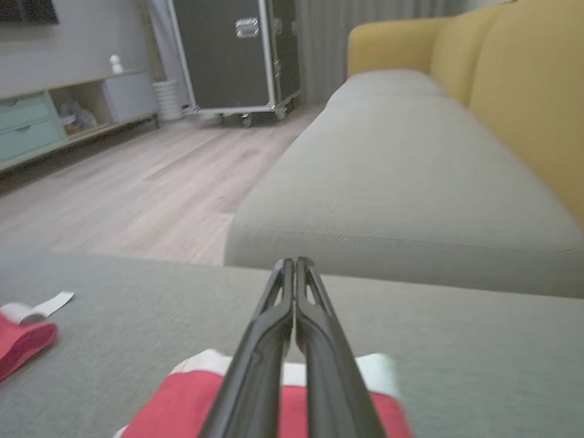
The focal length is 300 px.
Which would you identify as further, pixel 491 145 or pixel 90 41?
pixel 90 41

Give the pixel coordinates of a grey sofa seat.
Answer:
(406, 176)

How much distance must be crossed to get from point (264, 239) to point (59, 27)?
2785mm

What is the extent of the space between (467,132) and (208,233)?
34.60 inches

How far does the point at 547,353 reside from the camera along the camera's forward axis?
209mm

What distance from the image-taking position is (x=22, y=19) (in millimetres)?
1909

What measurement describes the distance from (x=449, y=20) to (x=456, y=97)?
2.978ft

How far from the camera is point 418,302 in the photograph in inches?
10.53

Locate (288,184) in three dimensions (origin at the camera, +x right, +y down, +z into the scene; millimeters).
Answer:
(-6, -63, 562)

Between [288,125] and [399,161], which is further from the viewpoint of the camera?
[288,125]

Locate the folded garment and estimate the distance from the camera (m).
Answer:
(188, 407), 0.146 m

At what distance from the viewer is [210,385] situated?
0.518 ft

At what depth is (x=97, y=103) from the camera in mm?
2304

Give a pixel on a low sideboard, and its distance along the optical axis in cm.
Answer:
(10, 134), 167.1 cm

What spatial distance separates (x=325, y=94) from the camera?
10.750 feet

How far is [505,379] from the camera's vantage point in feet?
0.625

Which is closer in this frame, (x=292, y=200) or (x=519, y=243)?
(x=519, y=243)

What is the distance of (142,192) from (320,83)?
2.383 m

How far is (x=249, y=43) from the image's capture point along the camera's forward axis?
2.222m

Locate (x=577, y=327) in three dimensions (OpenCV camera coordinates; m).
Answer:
(0.235, 0.089, 0.233)
